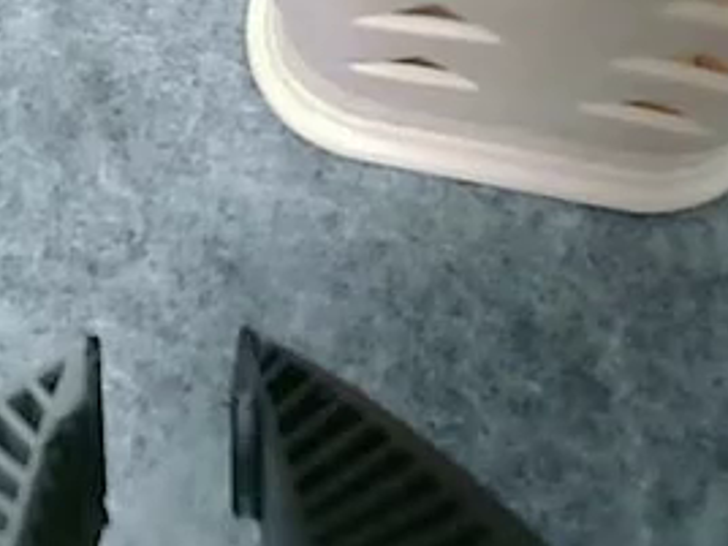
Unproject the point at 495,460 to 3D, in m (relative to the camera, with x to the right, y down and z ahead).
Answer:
(0.015, 0.022, 0.151)

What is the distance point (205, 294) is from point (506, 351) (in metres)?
0.036

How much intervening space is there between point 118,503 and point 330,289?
0.116 feet

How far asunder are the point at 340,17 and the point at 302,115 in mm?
32

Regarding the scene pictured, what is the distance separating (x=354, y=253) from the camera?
15.1cm

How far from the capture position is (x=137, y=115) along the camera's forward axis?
0.149 meters

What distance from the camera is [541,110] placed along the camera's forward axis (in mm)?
136

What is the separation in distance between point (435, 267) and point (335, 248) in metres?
0.012

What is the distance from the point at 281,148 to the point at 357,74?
0.78 inches

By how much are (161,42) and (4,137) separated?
0.075ft

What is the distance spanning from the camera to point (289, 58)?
0.142 meters

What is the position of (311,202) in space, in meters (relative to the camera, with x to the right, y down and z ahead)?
(-0.006, -0.009, 0.151)

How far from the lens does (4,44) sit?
14.8 cm

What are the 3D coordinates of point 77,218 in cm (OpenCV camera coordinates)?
(-3.5, -0.6, 14.8)

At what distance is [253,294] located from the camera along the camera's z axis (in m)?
0.149

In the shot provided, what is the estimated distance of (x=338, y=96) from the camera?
144 mm

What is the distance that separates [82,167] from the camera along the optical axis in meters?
0.148

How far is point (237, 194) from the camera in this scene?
150 millimetres
